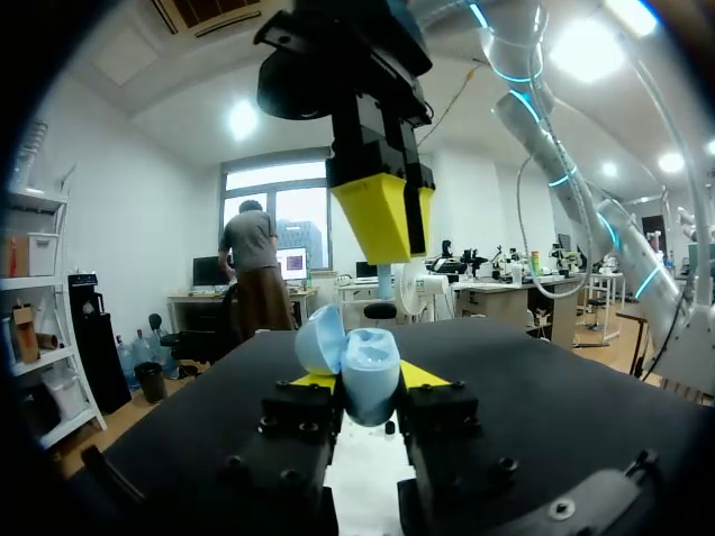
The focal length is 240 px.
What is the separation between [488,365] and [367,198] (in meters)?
0.364

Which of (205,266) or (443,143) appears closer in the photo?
(205,266)

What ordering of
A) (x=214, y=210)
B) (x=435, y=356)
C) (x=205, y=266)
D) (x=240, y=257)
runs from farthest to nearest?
(x=214, y=210)
(x=205, y=266)
(x=240, y=257)
(x=435, y=356)

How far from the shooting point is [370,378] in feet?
0.279

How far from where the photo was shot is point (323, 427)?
66mm

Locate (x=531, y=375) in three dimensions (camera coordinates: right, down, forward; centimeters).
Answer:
(25.2, 15.8, 25.0)

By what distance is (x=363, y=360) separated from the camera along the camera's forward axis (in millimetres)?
91

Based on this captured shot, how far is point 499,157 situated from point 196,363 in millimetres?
4461

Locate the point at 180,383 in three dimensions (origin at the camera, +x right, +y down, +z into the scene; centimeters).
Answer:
(-150.8, 95.3, 139.3)

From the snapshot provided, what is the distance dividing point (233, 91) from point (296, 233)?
74.34 inches

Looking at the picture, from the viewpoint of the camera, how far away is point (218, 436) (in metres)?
0.174

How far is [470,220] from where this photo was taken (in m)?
2.661

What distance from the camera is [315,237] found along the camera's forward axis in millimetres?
2913

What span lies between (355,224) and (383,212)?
0.015 meters

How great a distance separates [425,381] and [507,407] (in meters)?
0.220

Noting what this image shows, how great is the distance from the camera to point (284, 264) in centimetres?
240.0

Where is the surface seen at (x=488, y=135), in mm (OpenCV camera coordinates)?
(1630, -1702, 2316)

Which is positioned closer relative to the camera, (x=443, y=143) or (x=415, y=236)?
(x=415, y=236)

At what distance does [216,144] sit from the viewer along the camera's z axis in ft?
7.068

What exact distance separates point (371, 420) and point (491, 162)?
11.592 feet

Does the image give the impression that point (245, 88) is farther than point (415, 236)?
Yes

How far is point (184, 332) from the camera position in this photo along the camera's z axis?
124.4 centimetres

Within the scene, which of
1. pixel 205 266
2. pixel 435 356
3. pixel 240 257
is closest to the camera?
pixel 435 356
